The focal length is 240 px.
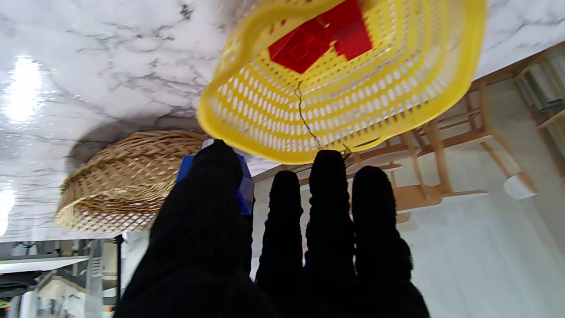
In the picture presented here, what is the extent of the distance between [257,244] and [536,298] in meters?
0.619

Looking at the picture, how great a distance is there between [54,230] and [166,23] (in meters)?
0.781

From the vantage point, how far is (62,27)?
0.151 m

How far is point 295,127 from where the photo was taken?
9.81 inches

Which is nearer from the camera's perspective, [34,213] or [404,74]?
[404,74]

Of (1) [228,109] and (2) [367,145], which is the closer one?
(1) [228,109]

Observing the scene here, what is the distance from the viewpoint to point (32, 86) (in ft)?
0.624

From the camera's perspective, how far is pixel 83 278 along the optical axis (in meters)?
1.633

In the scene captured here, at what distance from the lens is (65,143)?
275 mm

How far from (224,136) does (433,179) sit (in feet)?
1.862

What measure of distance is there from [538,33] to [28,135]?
520 mm

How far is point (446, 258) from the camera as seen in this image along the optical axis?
19.47 inches

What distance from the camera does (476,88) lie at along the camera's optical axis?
561 millimetres

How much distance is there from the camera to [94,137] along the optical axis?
0.890 feet

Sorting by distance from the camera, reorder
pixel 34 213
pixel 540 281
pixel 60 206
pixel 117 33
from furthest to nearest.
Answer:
1. pixel 34 213
2. pixel 540 281
3. pixel 60 206
4. pixel 117 33

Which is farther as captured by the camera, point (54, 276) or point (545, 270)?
point (54, 276)

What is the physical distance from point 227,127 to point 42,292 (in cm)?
333.8

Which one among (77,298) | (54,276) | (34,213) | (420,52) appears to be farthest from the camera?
(54,276)

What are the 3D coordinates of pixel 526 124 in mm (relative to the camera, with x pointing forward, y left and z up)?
(527, -556, 99)

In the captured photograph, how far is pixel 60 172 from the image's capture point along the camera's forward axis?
0.339 metres

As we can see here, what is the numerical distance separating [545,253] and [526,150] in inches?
8.52

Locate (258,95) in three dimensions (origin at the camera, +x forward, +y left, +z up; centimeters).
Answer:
(21.1, 1.7, 6.4)

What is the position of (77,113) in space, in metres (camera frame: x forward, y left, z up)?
(0.230, 0.193, 0.053)
